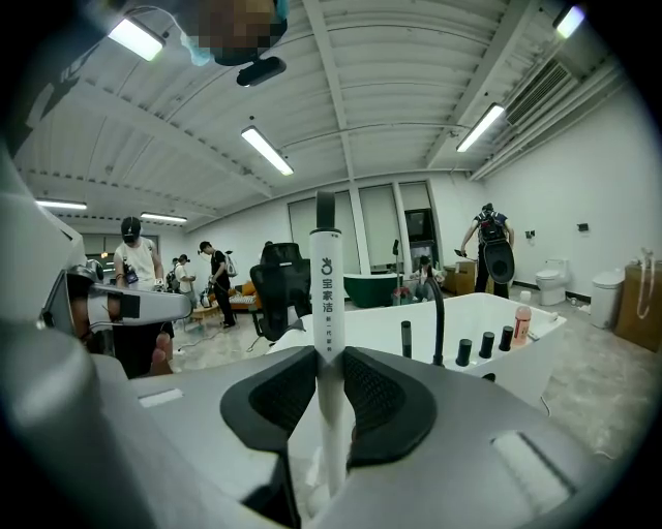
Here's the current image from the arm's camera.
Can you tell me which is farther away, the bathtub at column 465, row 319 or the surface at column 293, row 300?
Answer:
The surface at column 293, row 300.
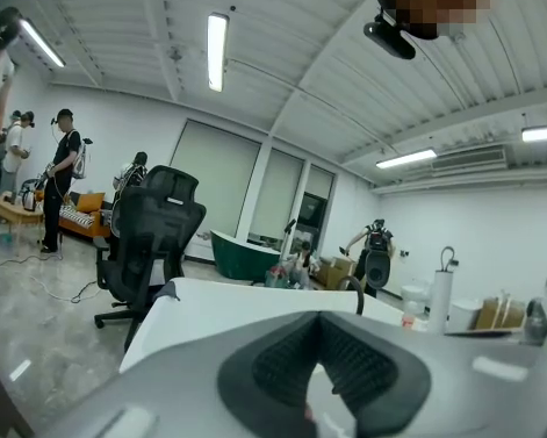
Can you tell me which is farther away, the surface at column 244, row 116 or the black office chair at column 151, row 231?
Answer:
The surface at column 244, row 116.
